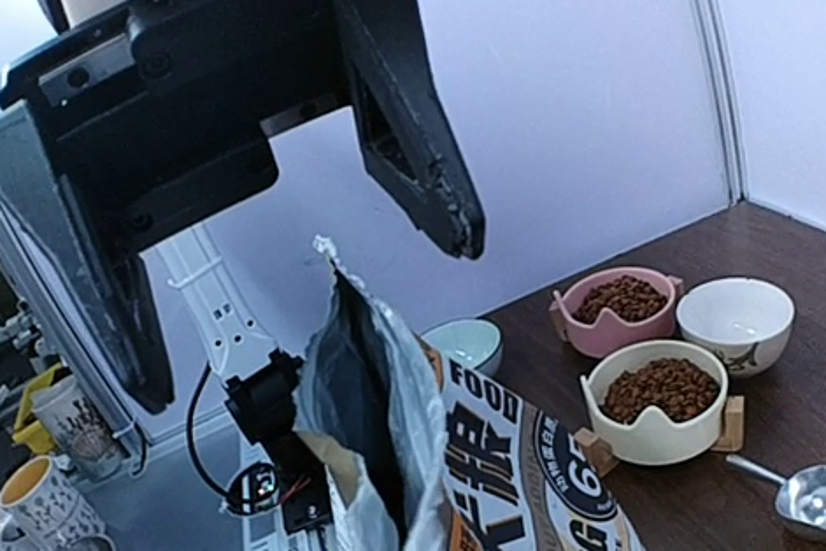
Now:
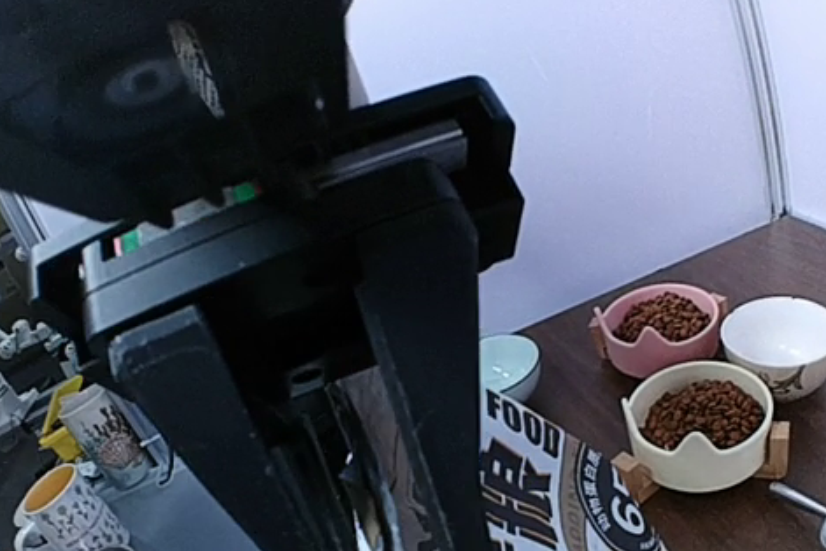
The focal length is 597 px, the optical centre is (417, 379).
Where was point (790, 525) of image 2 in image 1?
[747, 495]
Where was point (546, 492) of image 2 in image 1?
[507, 453]
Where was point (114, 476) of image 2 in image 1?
[88, 468]
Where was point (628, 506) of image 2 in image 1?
[585, 470]
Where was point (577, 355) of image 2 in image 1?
[538, 338]
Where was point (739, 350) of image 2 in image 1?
[695, 329]
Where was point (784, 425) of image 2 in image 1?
[739, 399]
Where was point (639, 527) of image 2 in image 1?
[595, 490]
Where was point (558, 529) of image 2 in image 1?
[519, 487]
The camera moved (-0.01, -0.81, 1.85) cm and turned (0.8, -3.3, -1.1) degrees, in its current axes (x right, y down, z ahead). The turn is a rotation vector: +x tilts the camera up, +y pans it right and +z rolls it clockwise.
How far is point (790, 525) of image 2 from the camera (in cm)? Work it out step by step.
In image 1: (747, 495)
Lens distortion: too large to triangulate
Estimated depth ≈ 38.4 cm
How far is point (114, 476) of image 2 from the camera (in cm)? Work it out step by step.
In image 1: (88, 468)
Lens distortion: too large to triangulate
Estimated depth ≈ 76.7 cm
